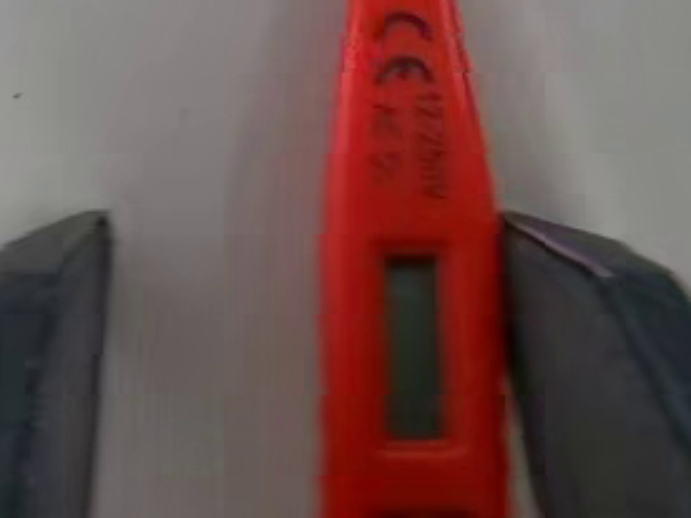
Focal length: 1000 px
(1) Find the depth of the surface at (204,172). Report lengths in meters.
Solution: I'd estimate 0.104 meters.
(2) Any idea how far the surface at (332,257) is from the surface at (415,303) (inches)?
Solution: I'd say 0.3 inches.
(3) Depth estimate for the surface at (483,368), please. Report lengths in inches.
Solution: I'd estimate 3.8 inches.
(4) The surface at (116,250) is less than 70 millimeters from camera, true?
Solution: No.
